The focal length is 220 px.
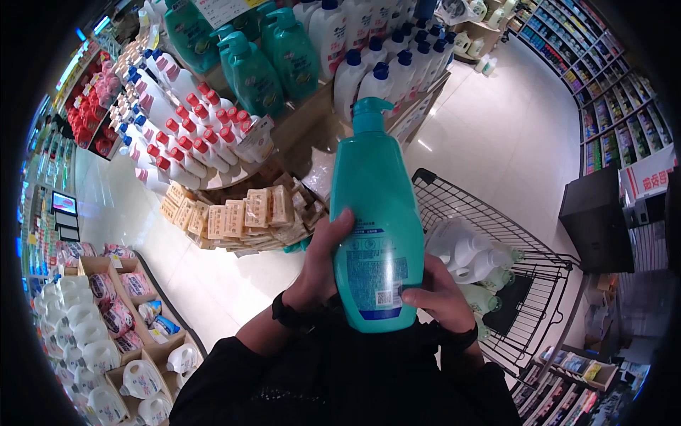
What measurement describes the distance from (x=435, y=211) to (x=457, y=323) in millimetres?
721

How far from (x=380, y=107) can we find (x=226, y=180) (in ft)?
1.38

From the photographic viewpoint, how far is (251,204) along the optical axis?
1.514 feet

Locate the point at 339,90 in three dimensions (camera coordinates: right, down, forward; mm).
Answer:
(-32, -357, 520)

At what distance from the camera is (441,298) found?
0.22 m

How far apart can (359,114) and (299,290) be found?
8.27 inches

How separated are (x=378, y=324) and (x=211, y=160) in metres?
0.45

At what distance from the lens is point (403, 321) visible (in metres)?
0.23

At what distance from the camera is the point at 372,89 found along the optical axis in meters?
0.47

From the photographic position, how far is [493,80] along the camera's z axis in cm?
180.0

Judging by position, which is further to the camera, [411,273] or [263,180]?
[263,180]

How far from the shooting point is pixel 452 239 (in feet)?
2.26

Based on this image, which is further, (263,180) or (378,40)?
(263,180)

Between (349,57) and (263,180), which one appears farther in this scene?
(263,180)

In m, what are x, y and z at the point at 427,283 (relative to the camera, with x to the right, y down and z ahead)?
(0.096, 0.078, 0.257)

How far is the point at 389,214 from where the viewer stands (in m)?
0.21

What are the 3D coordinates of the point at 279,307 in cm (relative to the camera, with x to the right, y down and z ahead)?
(-9.2, 11.0, 25.6)

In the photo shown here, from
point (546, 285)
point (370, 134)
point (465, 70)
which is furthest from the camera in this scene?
point (465, 70)

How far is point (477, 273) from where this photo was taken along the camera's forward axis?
0.65 metres

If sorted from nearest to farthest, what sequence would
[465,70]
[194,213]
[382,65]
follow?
[382,65] < [194,213] < [465,70]

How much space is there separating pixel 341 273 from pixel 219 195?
0.58 m

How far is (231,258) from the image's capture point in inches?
53.04

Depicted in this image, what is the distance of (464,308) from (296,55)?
0.55m
